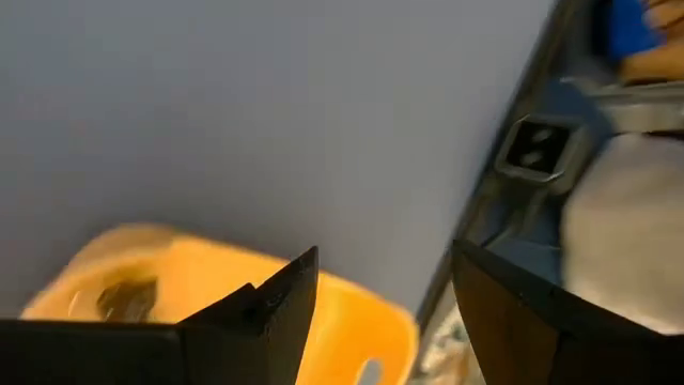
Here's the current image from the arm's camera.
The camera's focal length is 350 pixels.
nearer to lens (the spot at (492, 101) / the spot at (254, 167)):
the spot at (254, 167)
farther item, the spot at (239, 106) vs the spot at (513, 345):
the spot at (239, 106)
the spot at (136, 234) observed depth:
6 in
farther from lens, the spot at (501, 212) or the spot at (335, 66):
the spot at (501, 212)
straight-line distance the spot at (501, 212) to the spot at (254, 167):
7 in
